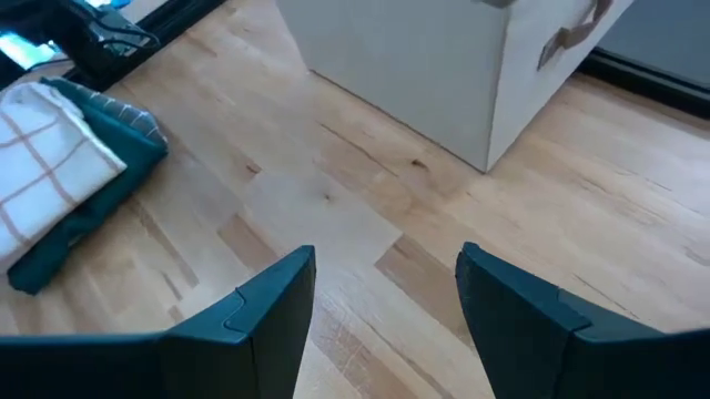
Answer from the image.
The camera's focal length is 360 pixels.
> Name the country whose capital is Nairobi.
Kenya
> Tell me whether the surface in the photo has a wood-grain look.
Yes, the surface shows a clear wood grain.
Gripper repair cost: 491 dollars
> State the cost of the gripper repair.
The gripper repair cost is 491 dollars.
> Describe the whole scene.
A light wooden surface made of joined strips fills most of the view, with two dark gripper jaws reaching in from the bottom. On the left are folded cloths, one white with brownish lines and one dark green, near some dark equipment and cables. A white box with an opening in its side stands near the top, and a black edge runs behind it.
> Please report the distance between the lens and pixel (142, 98). In cm, please.
It's about 54.1 centimetres away.
> Along the viewing direction, how far away is the towel at (67, 190) in cm?
Roughly 39.2 centimetres from the viewpoint.
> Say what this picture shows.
A gripper's two dark jaws are held over a light wooden surface, with folded cloths on the left and a white box at the top.
